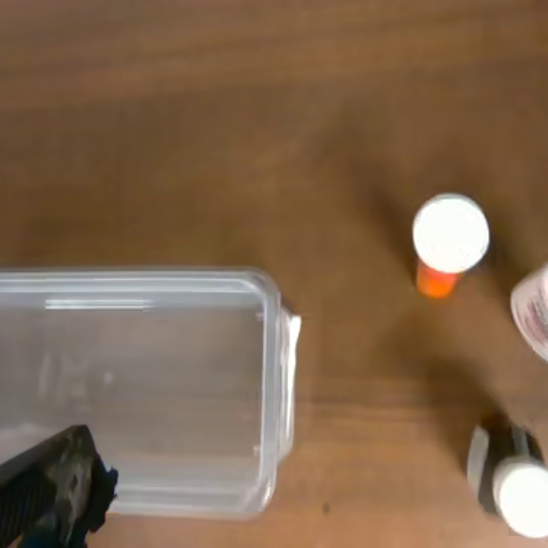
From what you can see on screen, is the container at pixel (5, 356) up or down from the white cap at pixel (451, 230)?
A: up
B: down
B
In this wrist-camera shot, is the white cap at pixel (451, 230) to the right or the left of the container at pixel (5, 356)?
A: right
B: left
A
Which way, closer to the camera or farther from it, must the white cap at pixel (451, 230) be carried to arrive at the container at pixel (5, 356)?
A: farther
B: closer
A
